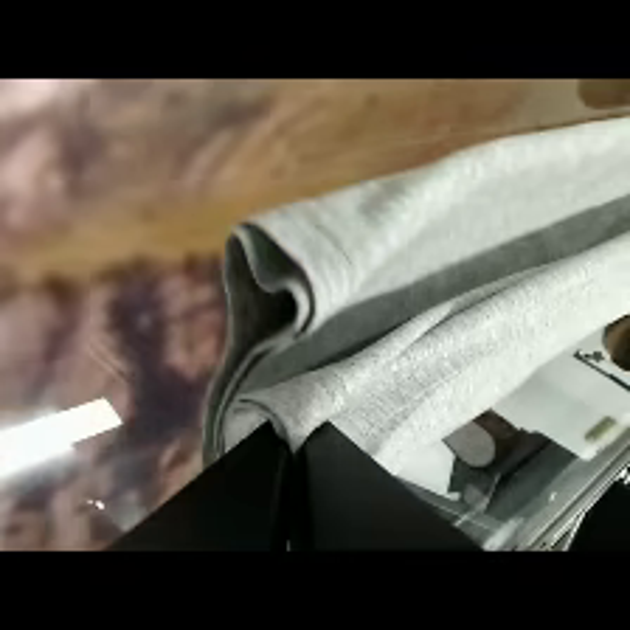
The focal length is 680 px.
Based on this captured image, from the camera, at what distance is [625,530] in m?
0.758
